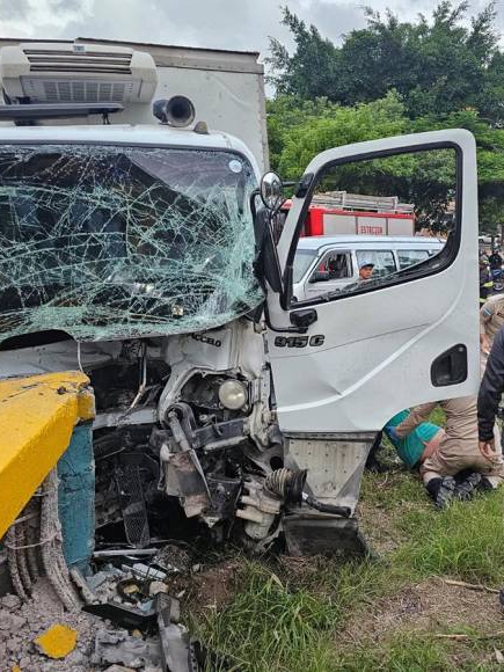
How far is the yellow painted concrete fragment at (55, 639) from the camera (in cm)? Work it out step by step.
Endpoints: (34, 641), (77, 641)
Actual span ~ 12.6 cm
Apparent span = 77 - 34 = 43 px
Focal length ~ 620 px
Depth = focal length * actual span / apparent span = 620 * 12.6 / 43 = 181.7 cm
